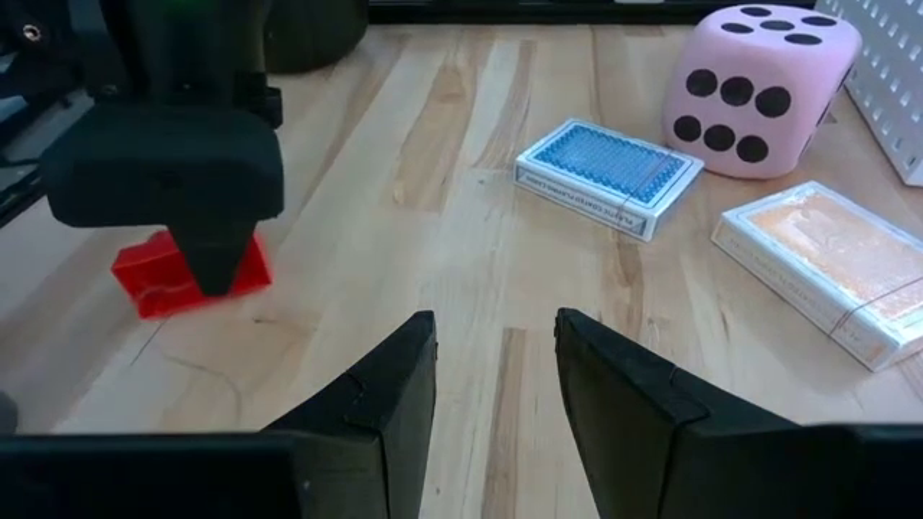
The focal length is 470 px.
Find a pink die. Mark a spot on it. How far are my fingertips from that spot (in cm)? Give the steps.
Where the fingertips would meet: pixel (504, 337), depth ≈ 10.9 cm
Pink die: pixel (767, 58), depth ≈ 24.2 cm
Ahead = object depth − fingertip depth = 24.2 − 10.9 = 13.3 cm
Right of the fingertips ≈ 15.0 cm
Down from the fingertips ≈ -12.1 cm
Straight-line distance = √(ahead² + right² + down²) = √(13.3² + 15.0² + (-12.1)²) = 23.4 cm
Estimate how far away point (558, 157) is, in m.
0.283
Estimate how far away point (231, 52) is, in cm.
17.5
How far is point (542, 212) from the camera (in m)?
0.276
